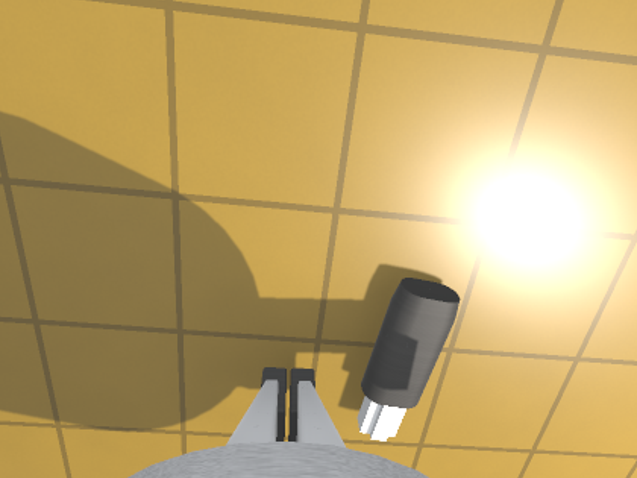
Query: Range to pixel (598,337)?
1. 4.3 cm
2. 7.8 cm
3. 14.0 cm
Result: 3.
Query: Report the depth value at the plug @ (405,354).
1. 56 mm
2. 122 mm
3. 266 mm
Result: 2.
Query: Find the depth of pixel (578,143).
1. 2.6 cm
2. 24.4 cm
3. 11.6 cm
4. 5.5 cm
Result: 3.
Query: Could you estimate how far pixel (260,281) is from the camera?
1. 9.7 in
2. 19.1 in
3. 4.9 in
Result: 3.
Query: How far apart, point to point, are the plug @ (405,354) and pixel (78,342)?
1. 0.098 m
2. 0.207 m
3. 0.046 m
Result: 1.
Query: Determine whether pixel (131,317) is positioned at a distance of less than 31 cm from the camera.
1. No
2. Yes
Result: 2.
